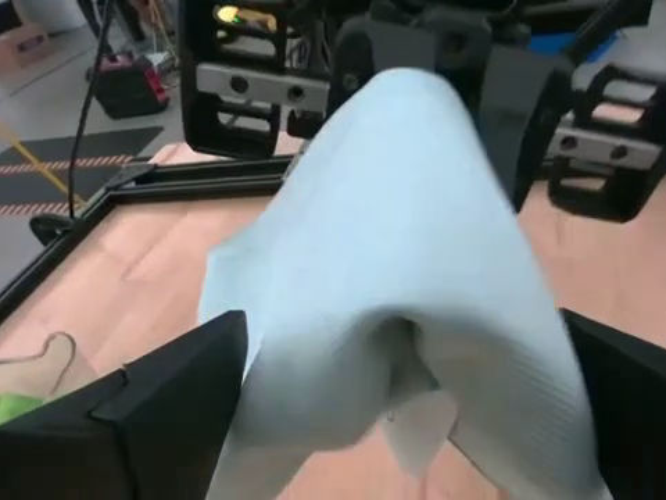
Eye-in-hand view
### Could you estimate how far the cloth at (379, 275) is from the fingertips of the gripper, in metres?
0.032

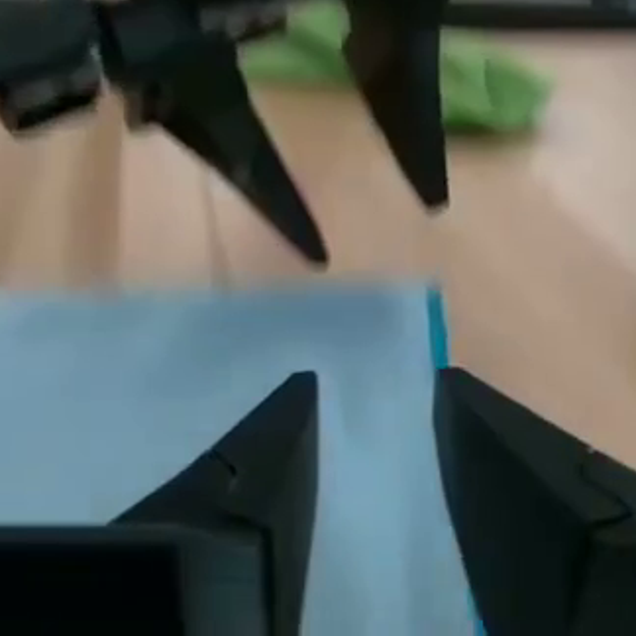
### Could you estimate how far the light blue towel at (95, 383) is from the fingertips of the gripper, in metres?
0.144

